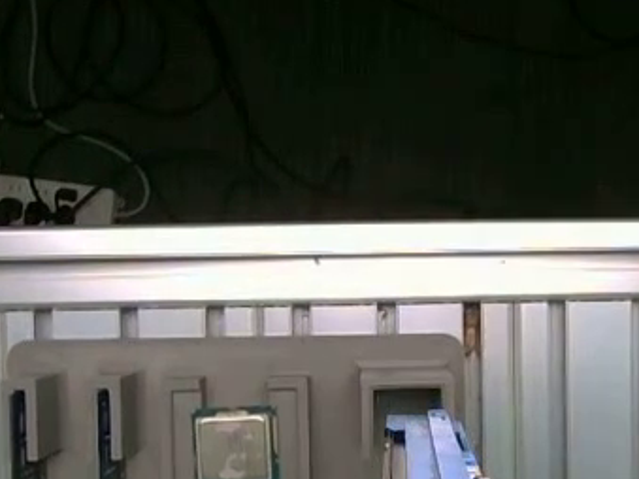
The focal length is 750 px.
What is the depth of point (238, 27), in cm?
117.3
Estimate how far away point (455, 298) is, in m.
0.351
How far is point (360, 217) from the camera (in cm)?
118.7
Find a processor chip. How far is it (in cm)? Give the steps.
Pixel: (234, 440)
Edge pixels: (196, 449), (276, 449)
Span in the image = 276 − 196 = 80 px
Actual span ≈ 3.5 cm
Distance = focal length × actual span ÷ span in the image = 750 × 3.5 ÷ 80 = 32.8 cm
